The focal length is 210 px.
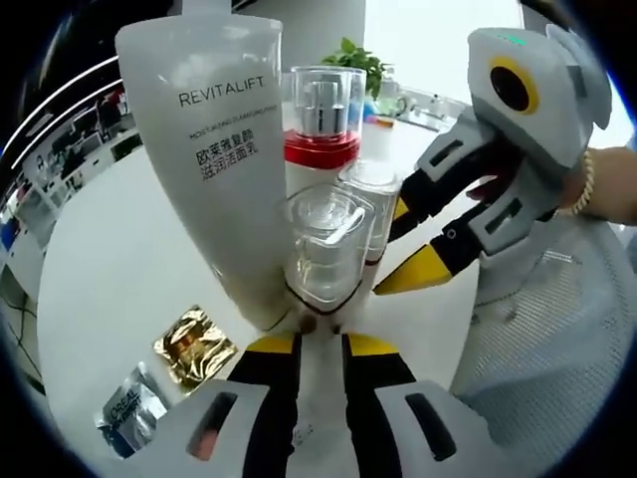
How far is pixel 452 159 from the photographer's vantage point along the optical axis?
0.338 feet

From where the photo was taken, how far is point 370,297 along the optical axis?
178mm

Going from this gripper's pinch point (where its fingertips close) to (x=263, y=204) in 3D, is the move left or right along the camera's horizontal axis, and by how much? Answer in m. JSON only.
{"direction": "left", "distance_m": 0.019}

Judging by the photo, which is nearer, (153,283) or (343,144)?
(343,144)

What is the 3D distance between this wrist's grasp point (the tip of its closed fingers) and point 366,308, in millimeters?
62

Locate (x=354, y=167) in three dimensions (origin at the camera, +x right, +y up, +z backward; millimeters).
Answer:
(15, 34, -95)

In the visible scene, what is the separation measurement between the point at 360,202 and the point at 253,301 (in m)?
0.07

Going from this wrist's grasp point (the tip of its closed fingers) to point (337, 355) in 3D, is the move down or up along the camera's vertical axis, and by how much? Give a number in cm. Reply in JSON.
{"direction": "down", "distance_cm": 3.6}

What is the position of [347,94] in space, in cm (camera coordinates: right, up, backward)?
(1.2, 6.9, -8.3)

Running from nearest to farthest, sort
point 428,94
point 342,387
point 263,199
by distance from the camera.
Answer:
1. point 263,199
2. point 342,387
3. point 428,94

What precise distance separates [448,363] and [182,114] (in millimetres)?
213

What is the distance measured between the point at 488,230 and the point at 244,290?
0.399 feet

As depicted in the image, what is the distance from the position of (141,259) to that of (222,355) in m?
0.17

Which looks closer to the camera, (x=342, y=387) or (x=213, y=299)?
(x=342, y=387)

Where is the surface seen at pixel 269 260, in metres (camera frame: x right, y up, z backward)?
(-0.022, -0.009, -0.087)

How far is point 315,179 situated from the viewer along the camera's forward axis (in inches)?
3.79

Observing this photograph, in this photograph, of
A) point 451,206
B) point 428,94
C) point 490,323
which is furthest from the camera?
point 428,94

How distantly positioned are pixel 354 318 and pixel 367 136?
497 millimetres

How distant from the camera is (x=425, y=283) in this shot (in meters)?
0.10

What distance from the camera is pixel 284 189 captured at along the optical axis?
83mm

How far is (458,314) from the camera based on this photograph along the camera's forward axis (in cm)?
16.1

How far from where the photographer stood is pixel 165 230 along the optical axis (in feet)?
0.76

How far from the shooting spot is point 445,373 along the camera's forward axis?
4.85 inches

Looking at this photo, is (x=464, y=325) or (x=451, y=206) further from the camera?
(x=451, y=206)

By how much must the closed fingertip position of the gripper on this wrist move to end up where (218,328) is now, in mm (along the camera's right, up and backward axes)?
(-84, -23, -25)

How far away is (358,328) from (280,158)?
139 mm

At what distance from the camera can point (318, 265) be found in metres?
0.07
